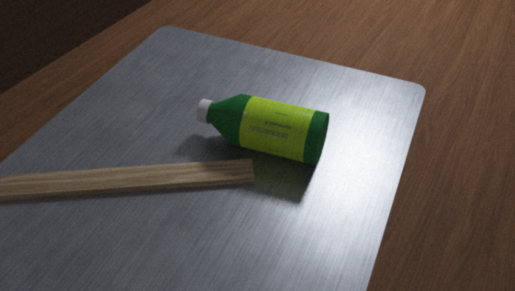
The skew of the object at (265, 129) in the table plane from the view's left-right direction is 20°.
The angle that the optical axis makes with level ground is 42°.
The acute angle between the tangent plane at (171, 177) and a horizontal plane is 0°.
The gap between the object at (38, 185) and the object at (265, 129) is 0.012 m.
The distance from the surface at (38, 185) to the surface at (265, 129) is 0.265 m.
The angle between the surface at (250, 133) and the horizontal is 73°.
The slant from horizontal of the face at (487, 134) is 0°.
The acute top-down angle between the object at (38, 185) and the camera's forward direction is 83°.
